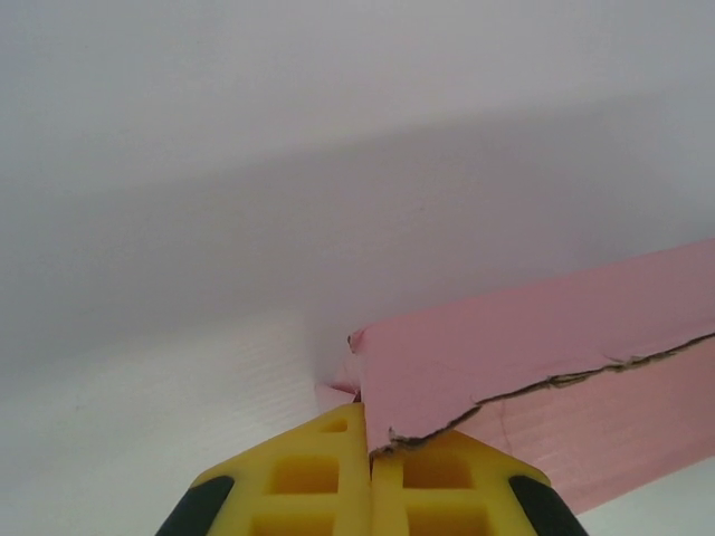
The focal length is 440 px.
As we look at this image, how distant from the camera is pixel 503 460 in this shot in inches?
2.66

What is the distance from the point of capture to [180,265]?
18.4cm

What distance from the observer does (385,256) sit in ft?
0.659

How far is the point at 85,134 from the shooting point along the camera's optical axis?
182mm

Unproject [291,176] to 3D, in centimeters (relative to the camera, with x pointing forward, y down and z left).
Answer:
(19.6, -4.1, 2.8)

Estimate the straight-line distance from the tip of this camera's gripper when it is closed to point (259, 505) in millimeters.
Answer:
38

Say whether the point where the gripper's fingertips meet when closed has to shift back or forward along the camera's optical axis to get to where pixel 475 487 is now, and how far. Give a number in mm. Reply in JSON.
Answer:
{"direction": "back", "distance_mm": 31}

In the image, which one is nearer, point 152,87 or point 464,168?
point 152,87

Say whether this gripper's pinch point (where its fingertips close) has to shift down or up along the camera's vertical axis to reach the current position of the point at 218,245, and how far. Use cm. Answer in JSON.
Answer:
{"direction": "up", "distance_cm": 4.4}

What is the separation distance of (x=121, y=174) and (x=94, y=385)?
3.44 inches

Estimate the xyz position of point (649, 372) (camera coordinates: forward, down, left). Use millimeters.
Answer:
(202, 49, -138)

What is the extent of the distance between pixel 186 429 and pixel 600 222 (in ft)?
0.719

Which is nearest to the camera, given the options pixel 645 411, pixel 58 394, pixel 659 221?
pixel 58 394

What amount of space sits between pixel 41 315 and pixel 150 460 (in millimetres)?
73

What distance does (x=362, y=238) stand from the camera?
0.655 ft

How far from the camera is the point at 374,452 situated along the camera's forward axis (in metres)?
0.070

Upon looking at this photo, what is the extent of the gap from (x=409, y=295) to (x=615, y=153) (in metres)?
0.136

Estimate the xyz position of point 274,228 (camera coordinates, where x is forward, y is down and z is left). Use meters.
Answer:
(0.193, -0.017, 0.035)

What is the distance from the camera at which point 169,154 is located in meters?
0.188

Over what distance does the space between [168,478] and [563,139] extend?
0.242 metres

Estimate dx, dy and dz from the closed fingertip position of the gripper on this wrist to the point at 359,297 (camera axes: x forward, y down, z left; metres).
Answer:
(0.104, -0.021, 0.000)

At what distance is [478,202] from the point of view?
8.33 inches

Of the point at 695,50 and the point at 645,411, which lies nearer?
the point at 645,411

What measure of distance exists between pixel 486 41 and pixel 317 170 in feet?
0.365

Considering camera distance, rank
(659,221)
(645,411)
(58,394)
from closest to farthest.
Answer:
1. (58,394)
2. (645,411)
3. (659,221)

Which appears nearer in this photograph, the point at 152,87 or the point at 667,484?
the point at 152,87

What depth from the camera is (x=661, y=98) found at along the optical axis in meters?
0.236
